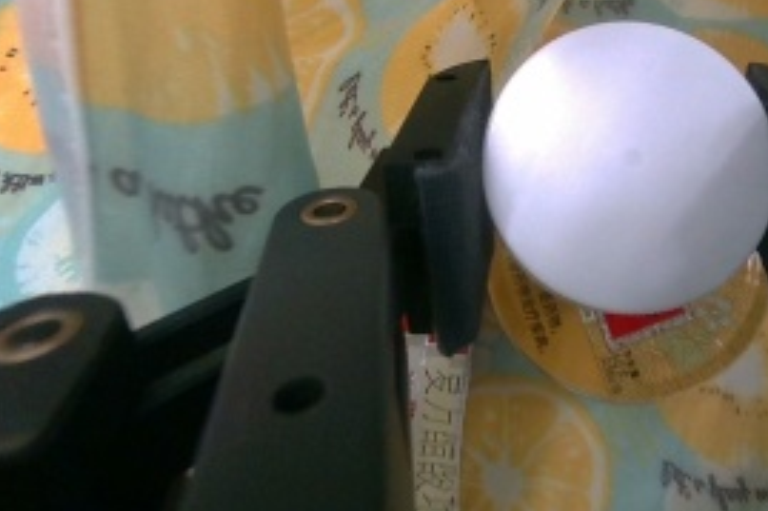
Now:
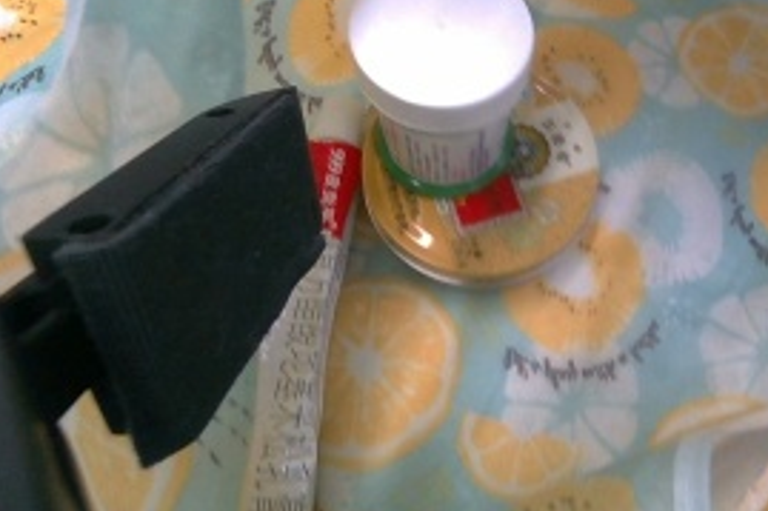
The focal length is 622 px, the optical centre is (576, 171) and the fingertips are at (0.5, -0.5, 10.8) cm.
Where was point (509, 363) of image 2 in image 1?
[667, 480]
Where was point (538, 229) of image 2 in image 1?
[705, 337]
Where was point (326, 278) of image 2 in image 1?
[454, 405]
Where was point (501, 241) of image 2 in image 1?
[661, 355]
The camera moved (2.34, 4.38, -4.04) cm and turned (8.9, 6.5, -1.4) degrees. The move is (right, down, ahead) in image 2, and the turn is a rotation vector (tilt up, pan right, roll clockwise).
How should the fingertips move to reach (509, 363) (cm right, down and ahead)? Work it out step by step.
Match in image 1: (667, 480)
Lens distortion: small
Corrected for the turn = (667, 480) rotated by (-8.9, -6.5, 1.4) degrees = (592, 609)
Parallax in y = 609 - 363 = 246 px
Pixels from centre = 609 - 171 = 438 px
Depth = (focal length * move down - pixels from centre * move ahead) / parallax = (622 * 4.38 - 438 * (-4.04)) / 246 = (2724.36 - (-1769.52)) / 246 = 4493.88 / 246 = 18.3 cm
Right of the camera = (x - centre x) * depth / focal length = (509 - 576) * 18.3 / 622 = -2.0 cm
Down from the camera = (y - centre y) * depth / focal length = (363 - 171) * 18.3 / 622 = 5.6 cm
Offset = (right, down, depth) - fingertips = (-2.0, 5.6, 18.3) - (0.5, -0.5, 10.8) = (-2.5, 6.1, 7.5) cm
Between the fingers? no
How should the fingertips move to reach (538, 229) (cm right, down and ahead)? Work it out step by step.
Match in image 1: (705, 337)
Lens distortion: small
Corrected for the turn = (705, 337) rotated by (-8.9, -6.5, 1.4) degrees = (632, 444)
Parallax in y = 444 - 229 = 215 px
Pixels from centre = 444 - 171 = 273 px
Depth = (focal length * move down - pixels from centre * move ahead) / parallax = (622 * 4.38 - 273 * (-4.04)) / 215 = (2724.36 - (-1102.92)) / 215 = 3827.28 / 215 = 17.8 cm
Right of the camera = (x - centre x) * depth / focal length = (538 - 576) * 17.8 / 622 = -1.1 cm
Down from the camera = (y - centre y) * depth / focal length = (229 - 171) * 17.8 / 622 = 1.7 cm
Offset = (right, down, depth) - fingertips = (-1.1, 1.7, 17.8) - (0.5, -0.5, 10.8) = (-1.6, 2.2, 7.0) cm
Between the fingers? no
